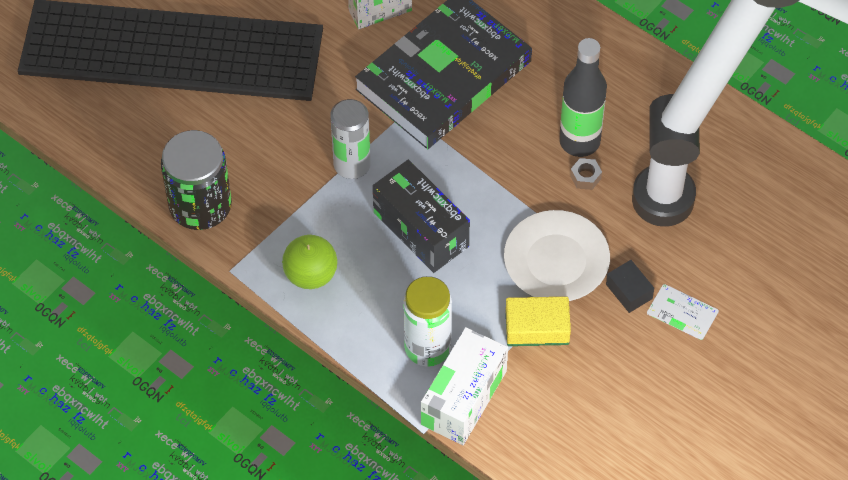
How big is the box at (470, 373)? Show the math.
Actual size: about 14.4 cm
Opposite edges: (436, 432), (491, 339)
Size in pixels = sqrt((491 - 436)^2 + (432 - 339)^2) = 108 px
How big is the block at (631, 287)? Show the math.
Actual size: about 6.1 cm
Opposite edges: (616, 269), (644, 303)
Size in pixels = sqrt((644 - 616)^2 + (303 - 269)^2) = 44 px
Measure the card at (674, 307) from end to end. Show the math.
Actual size: about 8.4 cm
Opposite edges: (655, 298), (710, 325)
Size in pixels = sqrt((710 - 655)^2 + (325 - 298)^2) = 61 px
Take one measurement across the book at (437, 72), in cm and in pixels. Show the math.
Actual size: about 22.2 cm
Opposite edges: (388, 115), (498, 21)
Size in pixels = sqrt((498 - 388)^2 + (115 - 21)^2) = 145 px
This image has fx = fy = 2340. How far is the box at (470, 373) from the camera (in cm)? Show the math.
Distance from the camera = focal length * actual size / size in pixels = 2340 * 14.4 / 108 = 312.0 cm
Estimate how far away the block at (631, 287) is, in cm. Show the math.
Distance from the camera = focal length * actual size / size in pixels = 2340 * 6.1 / 44 = 324.4 cm
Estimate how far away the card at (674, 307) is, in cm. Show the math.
Distance from the camera = focal length * actual size / size in pixels = 2340 * 8.4 / 61 = 322.2 cm
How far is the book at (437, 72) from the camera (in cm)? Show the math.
Distance from the camera = focal length * actual size / size in pixels = 2340 * 22.2 / 145 = 358.3 cm
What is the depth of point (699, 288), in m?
3.25
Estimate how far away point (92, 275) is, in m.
4.14
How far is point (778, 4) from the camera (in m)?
2.85
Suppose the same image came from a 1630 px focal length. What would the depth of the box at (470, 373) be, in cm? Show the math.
Distance from the camera = focal length * actual size / size in pixels = 1630 * 14.4 / 108 = 217.3 cm
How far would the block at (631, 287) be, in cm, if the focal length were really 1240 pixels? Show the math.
Distance from the camera = focal length * actual size / size in pixels = 1240 * 6.1 / 44 = 171.9 cm
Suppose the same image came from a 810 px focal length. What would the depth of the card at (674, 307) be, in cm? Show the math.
Distance from the camera = focal length * actual size / size in pixels = 810 * 8.4 / 61 = 111.5 cm
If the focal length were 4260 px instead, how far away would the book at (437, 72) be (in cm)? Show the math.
Distance from the camera = focal length * actual size / size in pixels = 4260 * 22.2 / 145 = 652.2 cm
